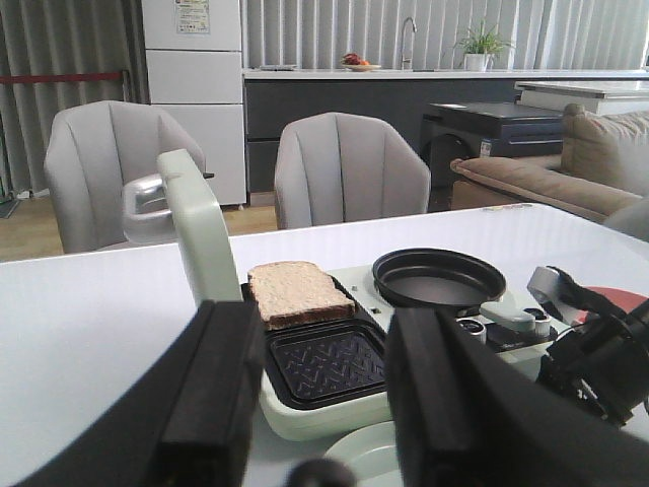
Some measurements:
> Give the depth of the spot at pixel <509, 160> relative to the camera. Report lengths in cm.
About 197.9 centimetres from the camera.
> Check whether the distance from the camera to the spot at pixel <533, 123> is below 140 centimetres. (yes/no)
no
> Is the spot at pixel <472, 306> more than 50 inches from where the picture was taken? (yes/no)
no
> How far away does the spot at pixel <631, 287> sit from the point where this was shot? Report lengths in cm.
It's roughly 78.5 centimetres from the lens.
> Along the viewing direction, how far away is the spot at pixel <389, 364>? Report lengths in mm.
Close to 108 millimetres.
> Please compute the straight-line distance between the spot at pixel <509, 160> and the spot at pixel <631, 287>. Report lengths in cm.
I get 126.7 centimetres.
